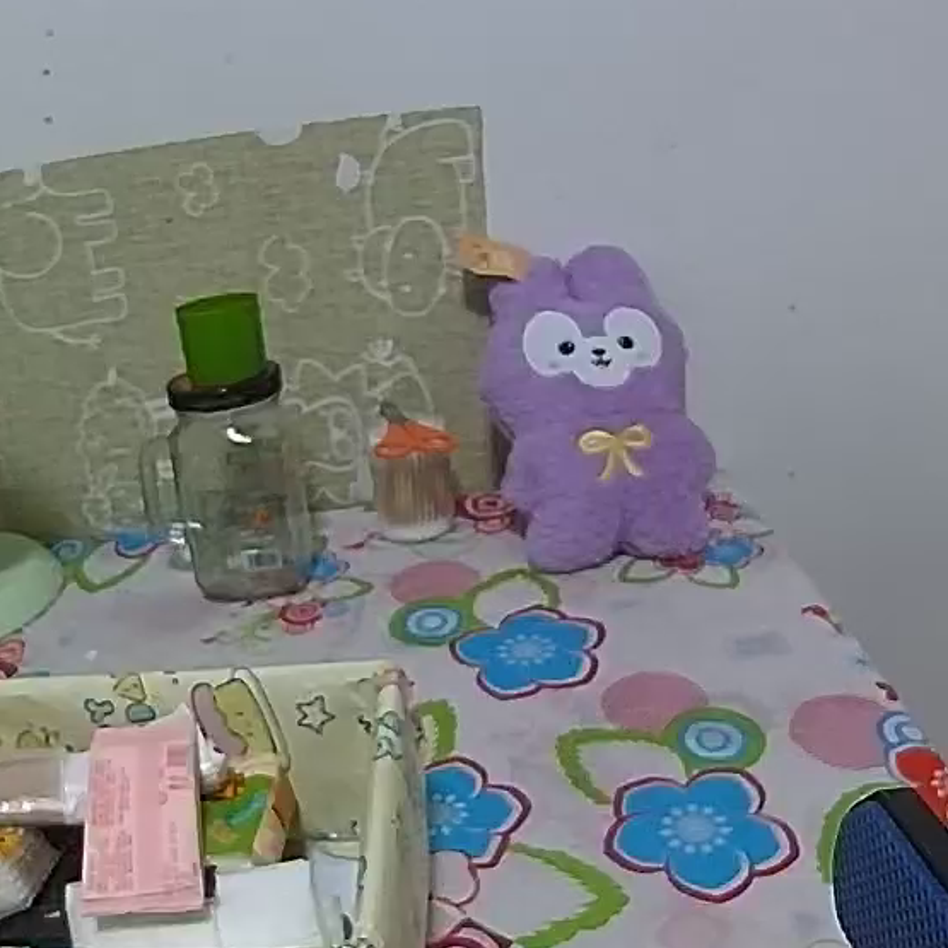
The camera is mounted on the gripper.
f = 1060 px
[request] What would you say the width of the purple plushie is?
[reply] ~0.117 m
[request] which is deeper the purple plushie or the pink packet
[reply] The purple plushie
